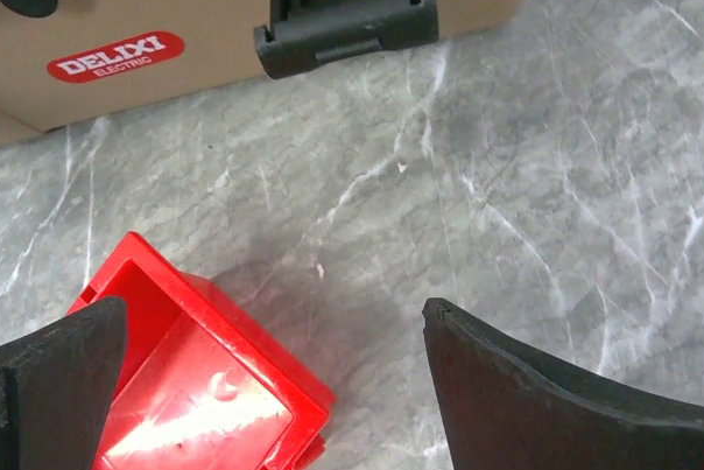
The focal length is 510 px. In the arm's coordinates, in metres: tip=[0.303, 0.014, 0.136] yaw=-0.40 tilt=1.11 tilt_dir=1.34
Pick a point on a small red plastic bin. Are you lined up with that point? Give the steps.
Small red plastic bin: pixel (211, 442)
Where the gripper would land if lowered vertically: (357, 327)
Offset right in the image ≈ -0.082 m
Offset up in the image ≈ -0.062 m
Image right, in the arm's axes = (cos(yaw), sin(yaw)) = (cos(-0.40), sin(-0.40)) = (0.921, -0.389)
Image up, in the arm's axes = (-sin(yaw), cos(yaw)) = (0.389, 0.921)
Move = offset right × image right + offset up × image up = -0.082 × (0.921, -0.389) + (-0.062) × (0.389, 0.921) = (-0.100, -0.025) m
Target = tip + move = (0.303, 0.014) + (-0.100, -0.025) = (0.203, -0.011) m
Distance to move = √((-0.100)² + (-0.025)²) = 0.103 m
Lined up (within 0.02 m)? 0.103 ≥ 0.02, so no
